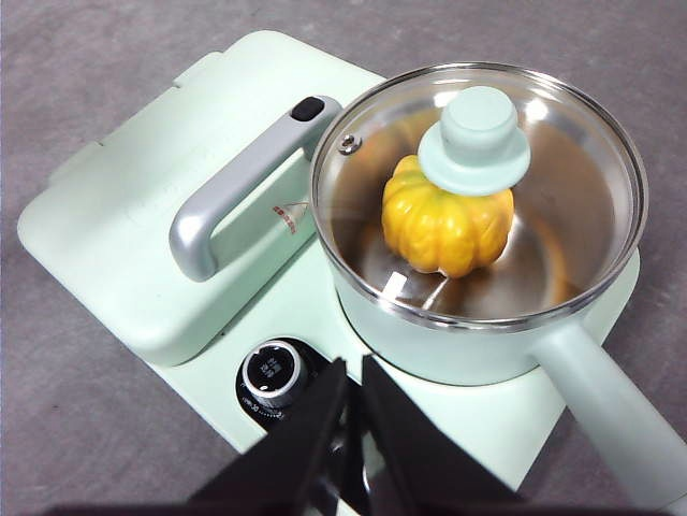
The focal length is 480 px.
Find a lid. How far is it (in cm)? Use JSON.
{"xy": [581, 194], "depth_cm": 25.2}
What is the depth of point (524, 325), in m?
0.199
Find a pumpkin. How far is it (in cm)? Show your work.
Location: (449, 233)
Edges: (382, 200), (505, 245)
Span in pixels = √((505 - 382)² + (245 - 200)²) = 131 px
Real span ≈ 7.7 cm
Distance = focal length · real span / span in pixels = 480 · 7.7 / 131 = 28.2 cm
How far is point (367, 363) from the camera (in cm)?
11.7
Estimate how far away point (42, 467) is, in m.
0.327
